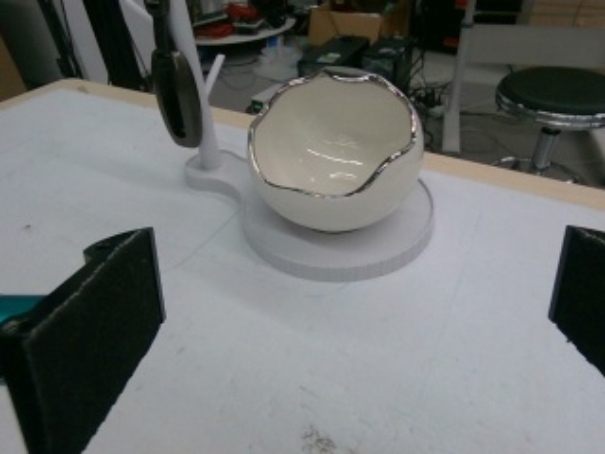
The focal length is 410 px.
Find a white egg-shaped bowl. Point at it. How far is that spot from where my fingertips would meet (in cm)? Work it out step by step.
Where the fingertips would meet: at (343, 250), depth: about 11.2 cm
White egg-shaped bowl: at (335, 142), depth: about 36.6 cm
Forward = object depth - fingertip depth = 36.6 - 11.2 = 25.4 cm
Right of the fingertips: about 1.3 cm
Down from the fingertips: about -8.1 cm
Straight-line distance = sqrt(forward^2 + right^2 + down^2) = sqrt(25.4^2 + 1.3^2 + (-8.1)^2) = 26.7 cm
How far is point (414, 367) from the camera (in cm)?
25.0
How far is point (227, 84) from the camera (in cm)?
247.2
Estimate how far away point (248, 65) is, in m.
2.707
